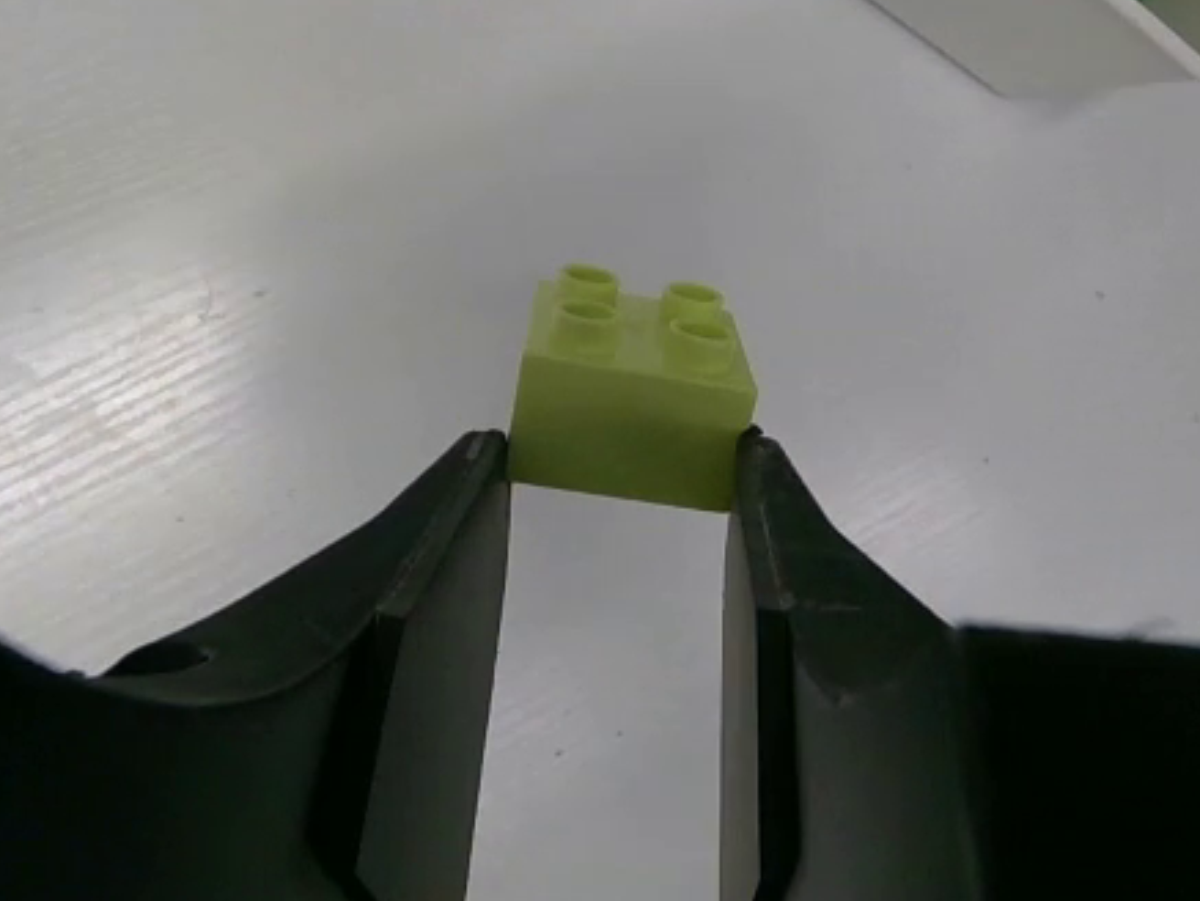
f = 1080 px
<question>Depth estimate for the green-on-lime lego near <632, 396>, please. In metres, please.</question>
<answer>Approximately 0.140 metres.</answer>
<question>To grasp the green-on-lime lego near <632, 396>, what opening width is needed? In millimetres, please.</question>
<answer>Approximately 31 millimetres.</answer>
